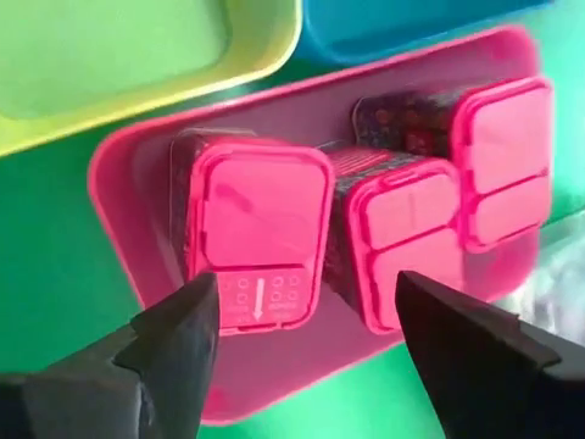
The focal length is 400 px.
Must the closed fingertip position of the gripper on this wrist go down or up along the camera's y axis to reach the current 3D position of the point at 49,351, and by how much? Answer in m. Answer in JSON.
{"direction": "down", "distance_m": 0.045}

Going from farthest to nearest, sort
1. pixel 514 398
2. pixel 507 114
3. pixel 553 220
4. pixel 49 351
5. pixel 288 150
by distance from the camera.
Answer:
pixel 553 220, pixel 49 351, pixel 507 114, pixel 288 150, pixel 514 398

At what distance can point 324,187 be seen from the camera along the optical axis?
0.404ft

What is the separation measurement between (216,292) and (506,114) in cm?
12.4

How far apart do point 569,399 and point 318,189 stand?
0.266 ft

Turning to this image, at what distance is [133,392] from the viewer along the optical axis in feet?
0.18

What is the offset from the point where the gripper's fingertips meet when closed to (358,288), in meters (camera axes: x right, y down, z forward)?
(0.018, 0.006, 0.036)

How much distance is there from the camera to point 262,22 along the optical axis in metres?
0.14

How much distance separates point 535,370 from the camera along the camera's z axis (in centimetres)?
6.1

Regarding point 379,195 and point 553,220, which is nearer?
point 379,195

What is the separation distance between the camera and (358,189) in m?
0.14

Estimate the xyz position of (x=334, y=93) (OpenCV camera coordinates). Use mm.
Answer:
(21, -62, 196)

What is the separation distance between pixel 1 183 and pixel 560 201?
344 millimetres

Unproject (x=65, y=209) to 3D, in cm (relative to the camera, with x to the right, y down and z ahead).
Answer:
(-10.2, -0.5, 17.3)

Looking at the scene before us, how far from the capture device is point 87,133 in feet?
0.55

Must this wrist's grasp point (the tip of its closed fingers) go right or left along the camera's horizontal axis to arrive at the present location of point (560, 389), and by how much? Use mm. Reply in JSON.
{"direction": "right", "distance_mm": 32}

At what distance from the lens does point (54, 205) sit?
0.17m

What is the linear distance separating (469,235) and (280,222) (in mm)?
84

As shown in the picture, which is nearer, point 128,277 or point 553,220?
point 128,277

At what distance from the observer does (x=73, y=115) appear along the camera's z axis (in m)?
0.16

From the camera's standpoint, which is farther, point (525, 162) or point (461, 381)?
point (525, 162)

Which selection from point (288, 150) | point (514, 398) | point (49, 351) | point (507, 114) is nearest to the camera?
point (514, 398)

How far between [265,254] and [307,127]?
0.314 ft

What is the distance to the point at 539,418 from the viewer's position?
61 millimetres

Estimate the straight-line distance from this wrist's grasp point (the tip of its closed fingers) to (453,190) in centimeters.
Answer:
7.2

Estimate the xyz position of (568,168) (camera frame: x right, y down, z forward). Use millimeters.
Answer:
(199, -36, 290)

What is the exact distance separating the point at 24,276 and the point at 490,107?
0.679 feet
